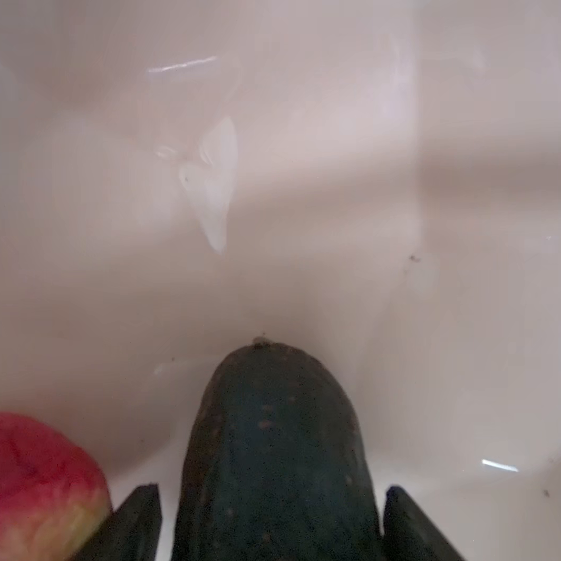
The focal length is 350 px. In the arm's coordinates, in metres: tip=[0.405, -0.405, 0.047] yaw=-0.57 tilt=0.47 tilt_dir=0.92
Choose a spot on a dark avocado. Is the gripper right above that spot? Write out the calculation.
Dark avocado: pixel (274, 465)
Where the gripper would land: (266, 510)
Gap right in the image ~ 0.001 m
Gap up in the image ~ 0.021 m
Image right, in the arm's axes = (cos(yaw), sin(yaw)) = (cos(-0.57), sin(-0.57)) = (0.842, -0.540)
Image up, in the arm's axes = (-sin(yaw), cos(yaw)) = (0.540, 0.842)
Move = gap right * image right + gap up * image up = 0.001 * (0.842, -0.540) + 0.021 * (0.540, 0.842) = (0.012, 0.017) m
Goal = tip + move = (0.405, -0.405) + (0.012, 0.017) = (0.417, -0.388) m
Distance to move = sqrt(0.012**2 + 0.017**2) = 0.021 m
Lined up (within 0.02 m)? 0.021 >= 0.02, so no
